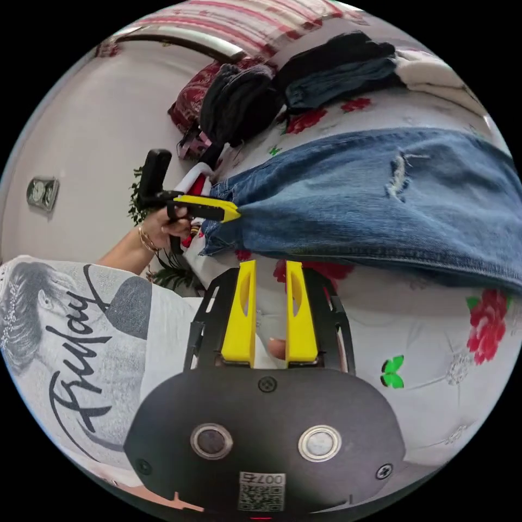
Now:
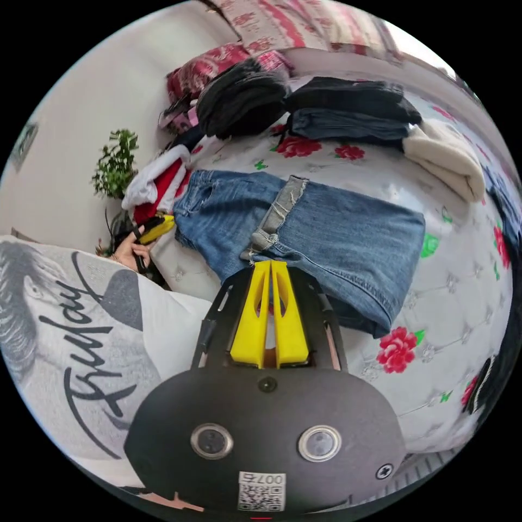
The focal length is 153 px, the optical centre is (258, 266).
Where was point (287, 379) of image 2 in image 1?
on the gripper
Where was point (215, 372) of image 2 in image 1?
on the gripper
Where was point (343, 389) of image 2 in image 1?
on the gripper
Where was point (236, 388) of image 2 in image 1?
on the gripper
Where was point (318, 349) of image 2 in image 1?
on the gripper
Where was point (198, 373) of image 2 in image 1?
on the gripper
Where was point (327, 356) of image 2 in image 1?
on the gripper
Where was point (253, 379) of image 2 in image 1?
on the gripper
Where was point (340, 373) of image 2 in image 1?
on the gripper
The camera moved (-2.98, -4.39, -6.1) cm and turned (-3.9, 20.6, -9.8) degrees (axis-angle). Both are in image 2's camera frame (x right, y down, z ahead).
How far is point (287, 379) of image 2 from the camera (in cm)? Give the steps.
Same point in image 1: it moves with the camera, so can't triangulate
Depth ≈ 4.5 cm
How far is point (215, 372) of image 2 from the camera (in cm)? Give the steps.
Same point in image 1: it moves with the camera, so can't triangulate
Depth ≈ 4.8 cm
